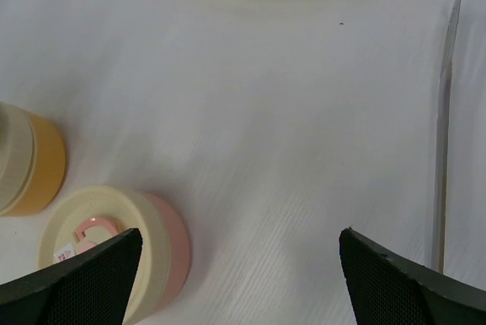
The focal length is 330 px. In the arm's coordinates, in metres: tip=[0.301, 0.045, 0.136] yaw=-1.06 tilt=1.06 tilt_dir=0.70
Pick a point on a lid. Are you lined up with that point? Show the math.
Lid: at (6, 134)
Going straight down, the gripper lands at: (289, 238)
Gap right in the image: about -0.250 m
Gap up in the image: about 0.092 m
Image right, in the arm's axes = (cos(yaw), sin(yaw)) = (cos(-1.06), sin(-1.06)) = (0.489, -0.872)
Image up, in the arm's axes = (-sin(yaw), cos(yaw)) = (0.872, 0.489)
Move = gap right * image right + gap up * image up = -0.250 * (0.489, -0.872) + 0.092 * (0.872, 0.489) = (-0.042, 0.263) m
New position = tip + move = (0.301, 0.045) + (-0.042, 0.263) = (0.259, 0.308) m
Length of the move = sqrt((-0.042)^2 + 0.263^2) = 0.266 m
Lined up (within 0.02 m)? 0.266 >= 0.02, so no
